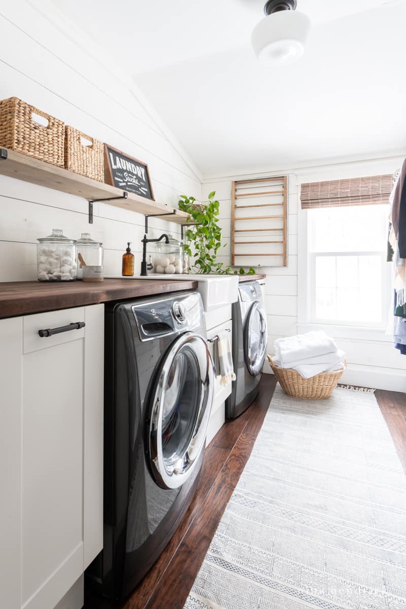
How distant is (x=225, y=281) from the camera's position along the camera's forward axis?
6.08ft

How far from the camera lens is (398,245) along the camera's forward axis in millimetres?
1782

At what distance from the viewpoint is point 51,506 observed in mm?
766

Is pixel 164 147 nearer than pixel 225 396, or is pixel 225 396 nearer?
pixel 225 396

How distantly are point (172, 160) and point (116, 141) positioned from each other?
81 centimetres

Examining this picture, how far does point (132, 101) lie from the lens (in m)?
2.24

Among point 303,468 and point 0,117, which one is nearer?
point 0,117

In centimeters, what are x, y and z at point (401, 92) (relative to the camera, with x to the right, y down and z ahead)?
(136, -145, 223)

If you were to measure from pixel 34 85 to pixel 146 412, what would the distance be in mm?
1568

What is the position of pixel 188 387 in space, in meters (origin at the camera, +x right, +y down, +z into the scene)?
(-0.06, 0.35, 1.36)

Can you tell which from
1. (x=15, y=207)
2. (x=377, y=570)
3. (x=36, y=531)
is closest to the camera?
(x=36, y=531)

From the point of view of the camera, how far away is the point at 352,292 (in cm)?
311

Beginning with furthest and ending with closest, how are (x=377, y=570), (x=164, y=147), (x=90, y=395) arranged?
1. (x=164, y=147)
2. (x=377, y=570)
3. (x=90, y=395)

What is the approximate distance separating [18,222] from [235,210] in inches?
92.1

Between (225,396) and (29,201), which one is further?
(225,396)

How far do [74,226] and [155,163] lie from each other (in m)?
1.09

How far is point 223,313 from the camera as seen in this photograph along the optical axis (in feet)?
6.57

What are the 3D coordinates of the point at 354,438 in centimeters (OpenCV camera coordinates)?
(96, 85, 204)

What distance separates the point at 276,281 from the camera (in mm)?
3279

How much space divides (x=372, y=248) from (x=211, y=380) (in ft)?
7.78

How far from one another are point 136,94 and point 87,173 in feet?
3.57

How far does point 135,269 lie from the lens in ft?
7.69

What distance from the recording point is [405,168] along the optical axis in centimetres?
175
